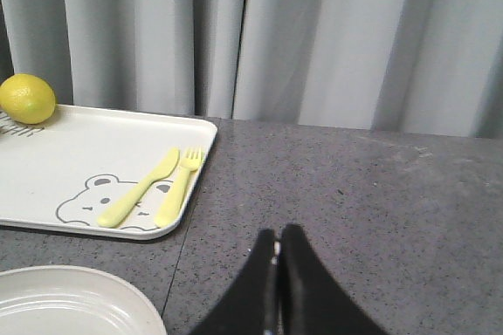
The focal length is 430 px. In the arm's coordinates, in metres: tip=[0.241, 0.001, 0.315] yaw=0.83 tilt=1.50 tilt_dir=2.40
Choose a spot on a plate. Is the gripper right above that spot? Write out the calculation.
Plate: pixel (63, 312)
Where the gripper would land: below the picture
Error right in the picture ~ -0.160 m
Error up in the picture ~ 0.151 m
Picture right, in the arm's axes = (cos(yaw), sin(yaw)) = (cos(0.83), sin(0.83)) = (0.675, 0.738)
Picture up, in the arm's axes = (-sin(yaw), cos(yaw)) = (-0.738, 0.675)
Move = error right * picture right + error up * picture up = -0.160 * (0.675, 0.738) + 0.151 * (-0.738, 0.675) = (-0.219, -0.016) m
Target = tip + move = (0.241, 0.001) + (-0.219, -0.016) = (0.022, -0.015) m
Length of the move = sqrt((-0.219)**2 + (-0.016)**2) = 0.220 m
Lined up (within 0.02 m)? 0.220 >= 0.02, so no
